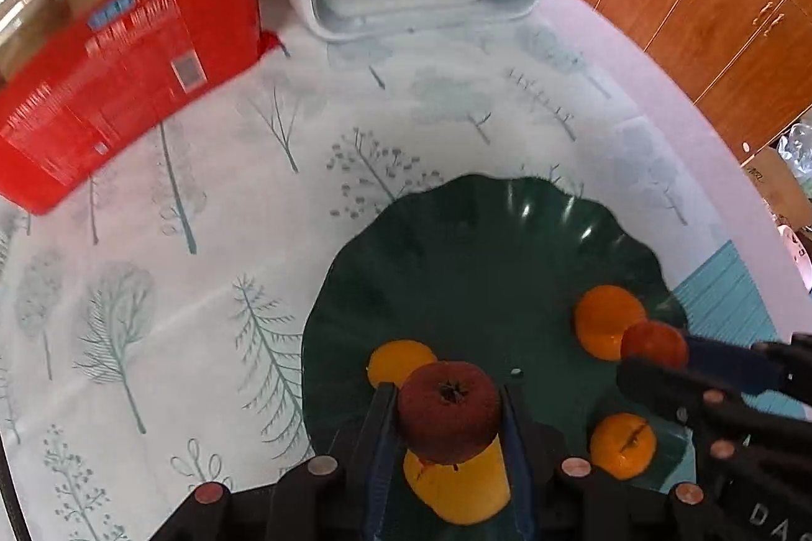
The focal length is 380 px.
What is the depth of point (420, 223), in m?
0.221
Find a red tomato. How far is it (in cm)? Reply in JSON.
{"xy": [653, 341], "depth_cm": 13.8}
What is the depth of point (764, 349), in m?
0.112
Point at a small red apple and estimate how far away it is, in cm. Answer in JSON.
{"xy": [446, 403], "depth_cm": 10.4}
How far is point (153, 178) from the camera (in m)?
0.226
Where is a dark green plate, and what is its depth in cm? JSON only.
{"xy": [477, 268], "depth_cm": 23.0}
